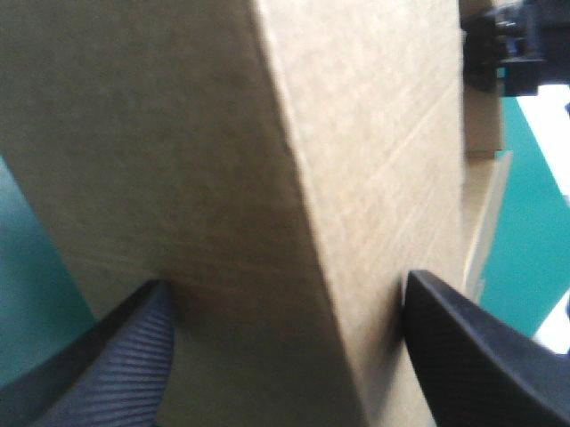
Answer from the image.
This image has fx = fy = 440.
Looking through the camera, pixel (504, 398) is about 7.0 centimeters away.
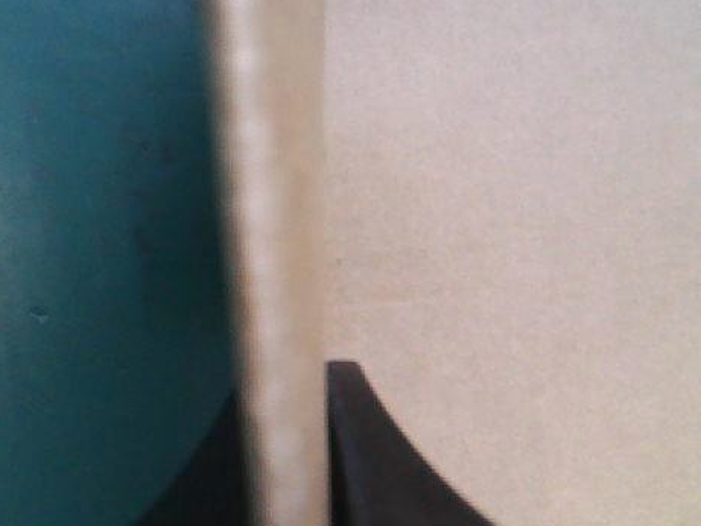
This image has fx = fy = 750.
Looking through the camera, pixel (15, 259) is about 14.8 centimeters away.
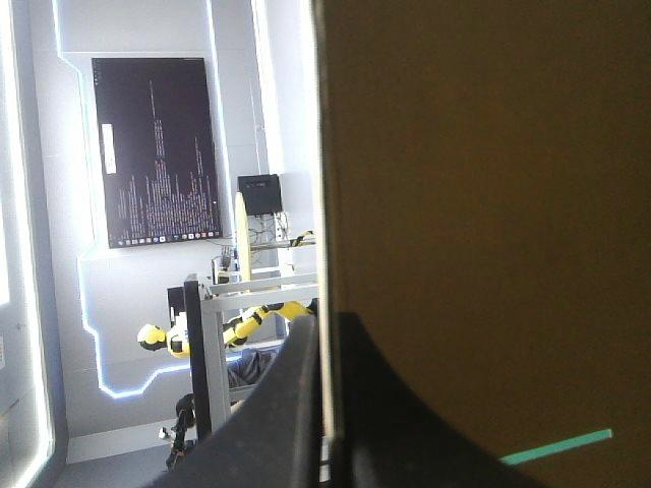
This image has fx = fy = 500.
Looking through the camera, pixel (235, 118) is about 586.5 centimeters away.
